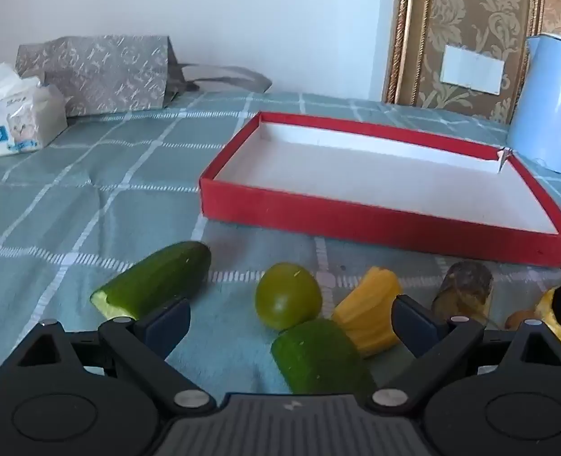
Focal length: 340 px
If I'm looking through this camera, how far away is the spot at [421, 20] (metres)?

0.565 m

Does the spot at [304, 100] fall at a range of less than 0.3 m from the camera? Return a boolean.

False

Distance of the spot at [515, 316] from the lens (metres)?

0.160 m

Say the depth of the spot at [550, 225]. (in metres)

0.242 m

Let me know the depth of the spot at [48, 65]. (in metres)

0.393 m

please estimate depth for the spot at [230, 130]
(in metres)

0.418 m

